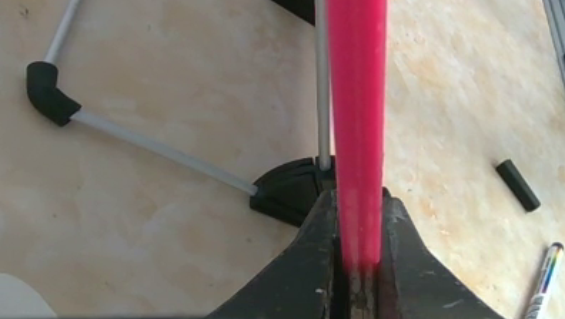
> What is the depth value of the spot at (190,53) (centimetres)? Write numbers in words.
Thirty-one centimetres
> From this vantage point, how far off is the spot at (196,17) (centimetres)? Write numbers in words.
Thirty-two centimetres
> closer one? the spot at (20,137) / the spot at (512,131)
The spot at (20,137)
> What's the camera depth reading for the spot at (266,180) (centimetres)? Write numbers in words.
Twenty-eight centimetres
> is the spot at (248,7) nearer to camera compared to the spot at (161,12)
No
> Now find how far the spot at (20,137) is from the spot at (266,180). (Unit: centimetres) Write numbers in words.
Ten centimetres
